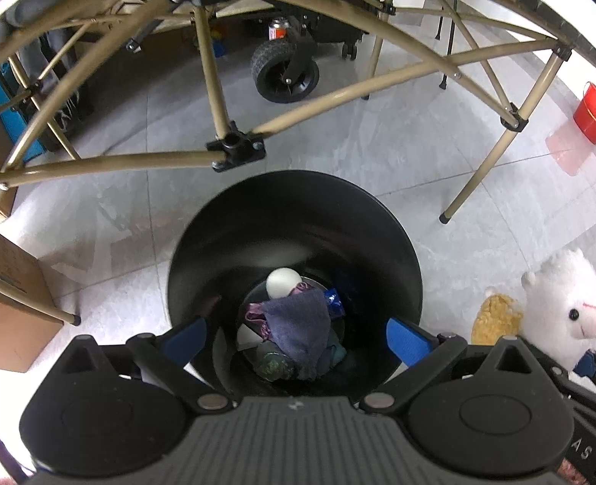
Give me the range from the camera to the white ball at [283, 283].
Roughly 46.1 cm
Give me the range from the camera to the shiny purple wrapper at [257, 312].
Roughly 43.9 cm
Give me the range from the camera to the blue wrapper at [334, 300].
Roughly 46.3 cm
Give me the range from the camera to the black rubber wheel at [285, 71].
Roughly 60.7 cm
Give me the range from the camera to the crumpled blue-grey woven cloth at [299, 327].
Roughly 39.6 cm
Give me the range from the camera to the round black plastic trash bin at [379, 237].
Roughly 28.5 cm
